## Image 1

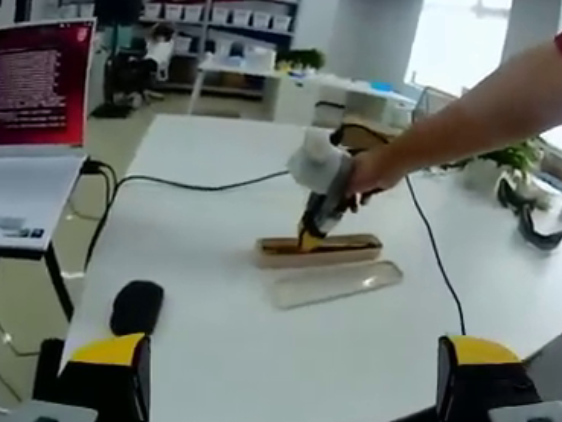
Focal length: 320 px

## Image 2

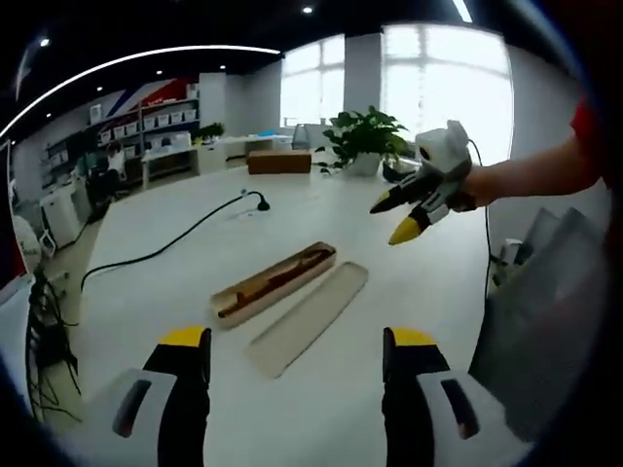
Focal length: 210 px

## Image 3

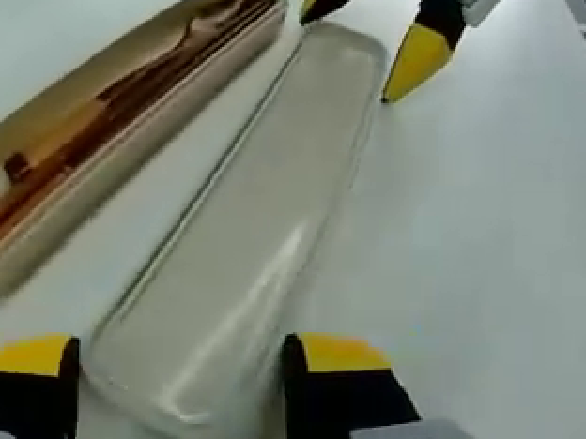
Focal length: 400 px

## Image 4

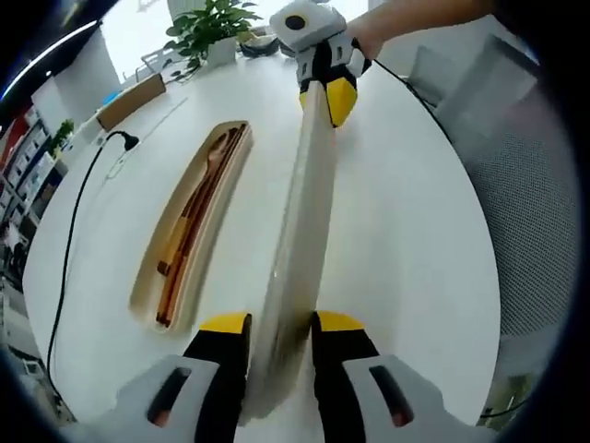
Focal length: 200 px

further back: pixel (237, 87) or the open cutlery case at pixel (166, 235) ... Pixel (237, 87)
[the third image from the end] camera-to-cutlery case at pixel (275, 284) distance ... 1 ft
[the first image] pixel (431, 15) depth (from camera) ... 12 ft
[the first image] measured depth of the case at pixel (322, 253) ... 2 ft
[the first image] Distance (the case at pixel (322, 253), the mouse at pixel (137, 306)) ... 1 ft
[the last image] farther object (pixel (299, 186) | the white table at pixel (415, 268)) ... The white table at pixel (415, 268)
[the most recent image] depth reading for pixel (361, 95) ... 1 ft
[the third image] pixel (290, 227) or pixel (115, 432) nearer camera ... Pixel (115, 432)
